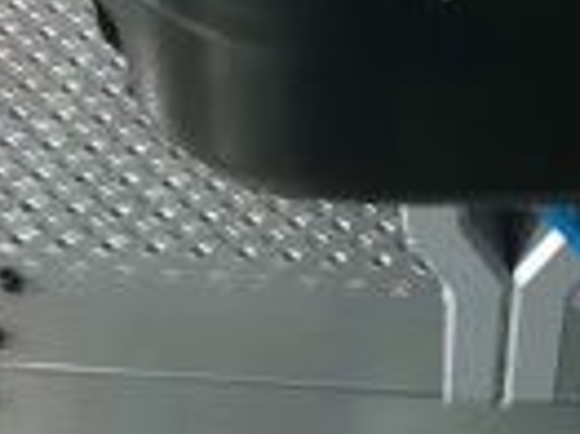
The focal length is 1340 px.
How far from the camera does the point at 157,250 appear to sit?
0.598 metres

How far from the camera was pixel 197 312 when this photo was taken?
0.572 meters

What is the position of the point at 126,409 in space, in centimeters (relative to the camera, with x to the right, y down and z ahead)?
(-6.5, 7.7, 53.8)

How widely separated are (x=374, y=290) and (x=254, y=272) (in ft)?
0.174

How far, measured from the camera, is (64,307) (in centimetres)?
57.6

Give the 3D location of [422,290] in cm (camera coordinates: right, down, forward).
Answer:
(5.7, 3.1, 57.6)

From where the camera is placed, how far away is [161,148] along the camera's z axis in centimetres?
64.2

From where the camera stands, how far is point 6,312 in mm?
576

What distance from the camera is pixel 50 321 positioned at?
1.874ft

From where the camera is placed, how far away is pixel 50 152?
0.643 meters

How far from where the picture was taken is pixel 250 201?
0.615 meters

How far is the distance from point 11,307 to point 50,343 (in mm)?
27

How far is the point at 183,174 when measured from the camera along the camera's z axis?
62.9cm

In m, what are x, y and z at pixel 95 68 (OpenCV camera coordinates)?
(-0.096, -0.073, 0.684)
